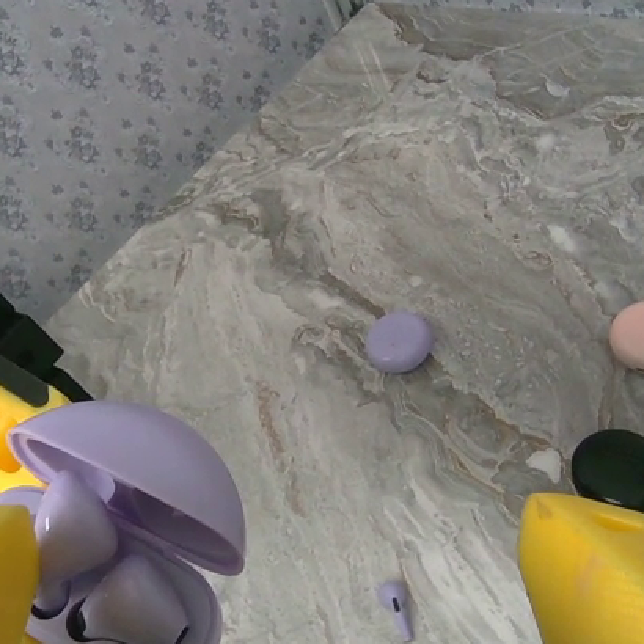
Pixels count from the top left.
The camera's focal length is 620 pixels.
Would the small rounded earbud at pixel (391, 594) come within reach after the fingertips travel 620 mm straight toward it? Write 1 for yes and 0 for no. 1
hey, is the gripper to the right of the lavender earbud at pixel (74, 530) right now? Write 1 for yes and 0 for no. 1
With respect to the small rounded earbud at pixel (391, 594), where is the lavender earbud at pixel (74, 530) in depth from the camera: farther or closer? closer
